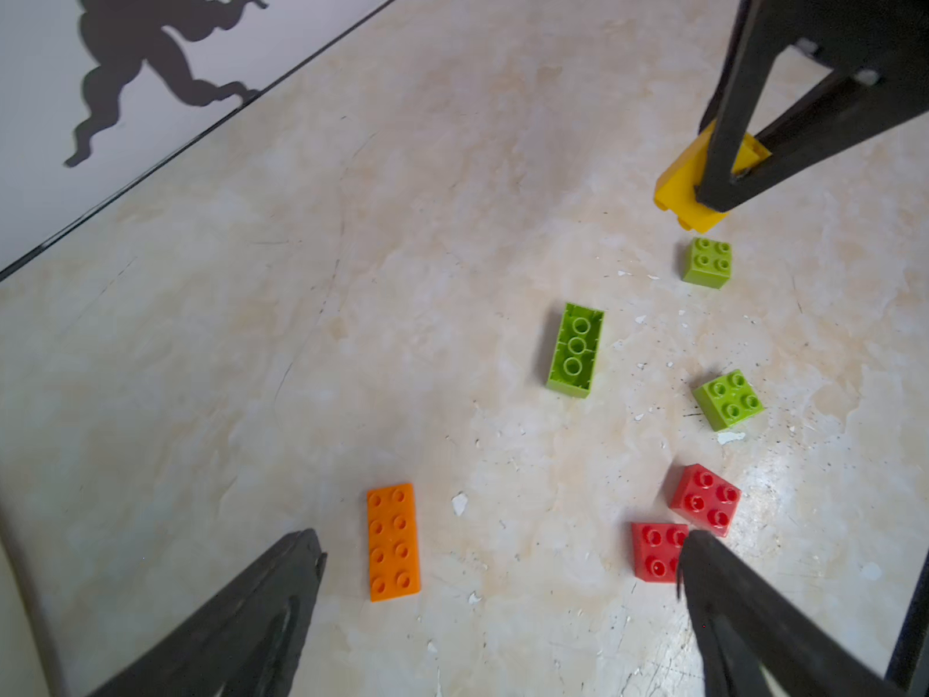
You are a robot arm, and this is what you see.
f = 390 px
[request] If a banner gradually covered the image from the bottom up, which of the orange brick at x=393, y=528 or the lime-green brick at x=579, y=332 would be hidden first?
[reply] the orange brick
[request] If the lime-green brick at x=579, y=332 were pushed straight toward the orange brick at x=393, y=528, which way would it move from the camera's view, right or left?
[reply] left
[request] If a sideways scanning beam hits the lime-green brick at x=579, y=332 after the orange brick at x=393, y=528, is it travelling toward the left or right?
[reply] right
